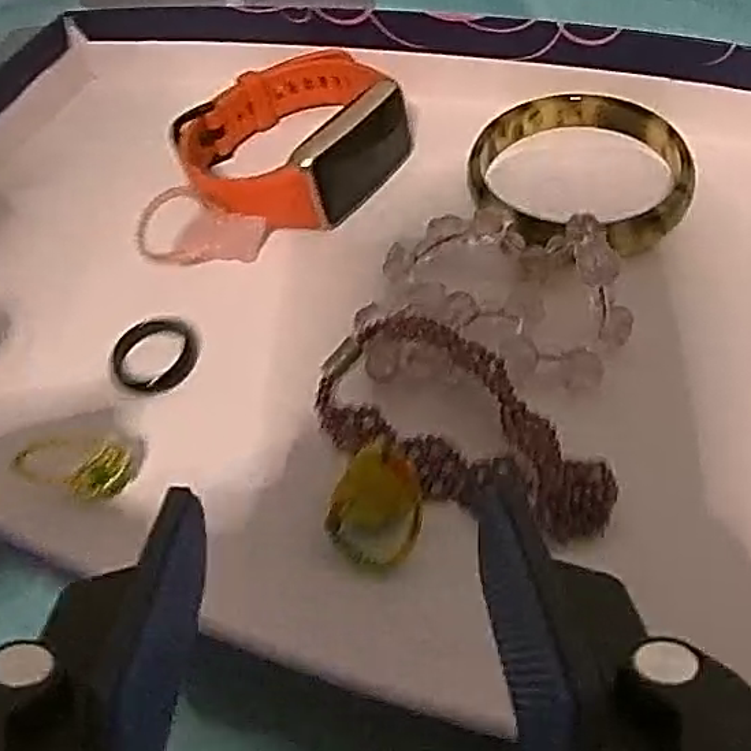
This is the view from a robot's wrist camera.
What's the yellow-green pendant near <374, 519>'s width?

1.8 cm

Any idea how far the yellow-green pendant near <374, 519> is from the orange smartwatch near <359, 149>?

10.4 cm

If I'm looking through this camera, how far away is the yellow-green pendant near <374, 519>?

15.9 cm

